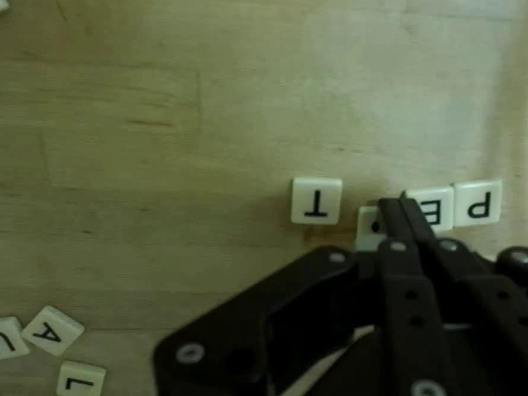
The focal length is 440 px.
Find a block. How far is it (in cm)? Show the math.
Pixel: (53, 330)
Endpoints: (33, 319), (72, 343)
Size in pixels = sqrt((72 - 33)^2 + (343 - 319)^2) = 46 px
Real size ≈ 1.9 cm
Distance from the camera = focal length * real size / size in pixels = 440 * 1.9 / 46 = 18.2 cm
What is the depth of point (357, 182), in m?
0.17
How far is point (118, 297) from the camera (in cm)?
18.5
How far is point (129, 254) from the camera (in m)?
0.18
